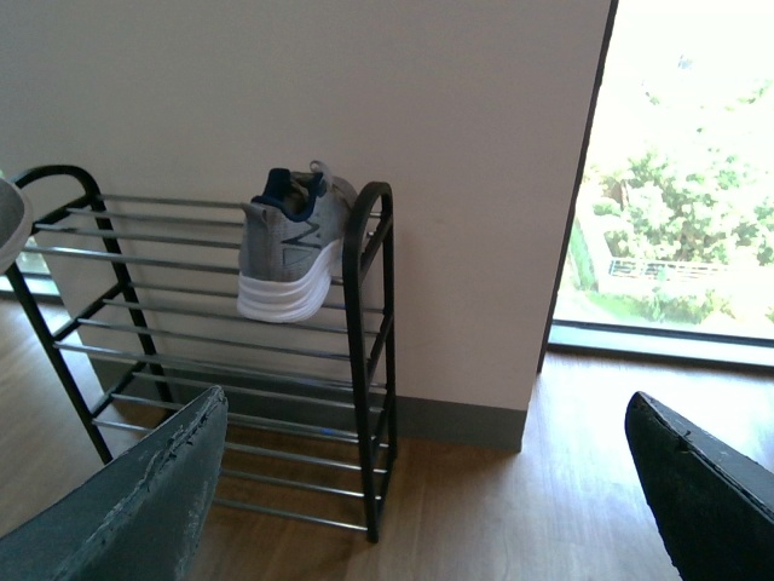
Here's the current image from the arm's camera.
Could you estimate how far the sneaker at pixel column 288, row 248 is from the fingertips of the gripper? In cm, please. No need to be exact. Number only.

40

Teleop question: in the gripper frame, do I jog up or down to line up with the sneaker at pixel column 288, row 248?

down

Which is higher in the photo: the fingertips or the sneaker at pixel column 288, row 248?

the sneaker at pixel column 288, row 248

